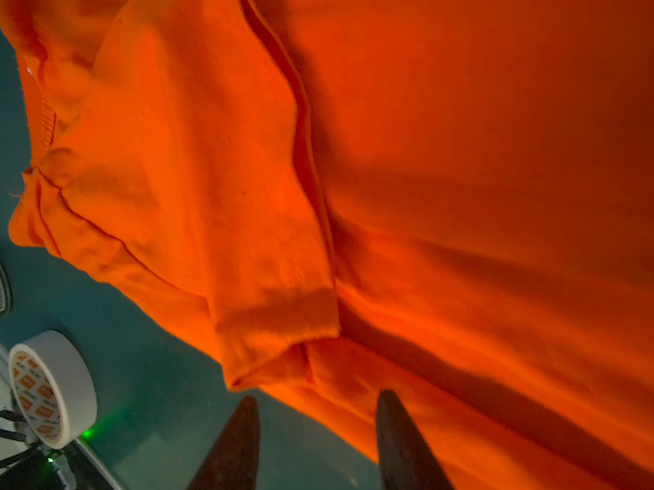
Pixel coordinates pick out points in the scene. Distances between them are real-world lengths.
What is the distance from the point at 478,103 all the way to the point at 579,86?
2.5cm

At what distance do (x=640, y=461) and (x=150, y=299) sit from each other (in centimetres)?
20.2

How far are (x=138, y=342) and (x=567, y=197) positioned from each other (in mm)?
257

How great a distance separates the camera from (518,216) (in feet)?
0.360

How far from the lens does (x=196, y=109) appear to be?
12.5cm

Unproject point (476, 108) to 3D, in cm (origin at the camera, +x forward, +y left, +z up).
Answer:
(10.6, -4.7, 4.1)

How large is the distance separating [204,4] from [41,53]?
0.130 metres

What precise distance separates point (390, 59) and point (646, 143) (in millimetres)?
74

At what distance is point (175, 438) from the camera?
0.791 ft

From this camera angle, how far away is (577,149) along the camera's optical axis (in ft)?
0.325

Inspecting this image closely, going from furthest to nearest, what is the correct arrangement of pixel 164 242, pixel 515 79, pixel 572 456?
pixel 164 242, pixel 572 456, pixel 515 79

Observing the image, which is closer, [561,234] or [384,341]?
[561,234]

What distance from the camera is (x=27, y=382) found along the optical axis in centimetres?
30.5

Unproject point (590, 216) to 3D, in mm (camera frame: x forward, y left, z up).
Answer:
(102, -77, 8)

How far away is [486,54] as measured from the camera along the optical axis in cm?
10.1

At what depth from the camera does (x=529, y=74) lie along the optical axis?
0.099 meters

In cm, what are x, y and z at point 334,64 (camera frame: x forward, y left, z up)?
(12.0, -0.3, 6.2)

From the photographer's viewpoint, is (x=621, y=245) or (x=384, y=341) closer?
(x=621, y=245)

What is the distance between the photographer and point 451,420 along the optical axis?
0.125 metres

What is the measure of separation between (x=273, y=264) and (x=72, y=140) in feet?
0.467

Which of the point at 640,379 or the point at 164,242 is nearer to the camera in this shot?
the point at 640,379

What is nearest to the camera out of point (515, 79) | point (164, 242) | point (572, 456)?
point (515, 79)

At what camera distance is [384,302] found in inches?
5.29
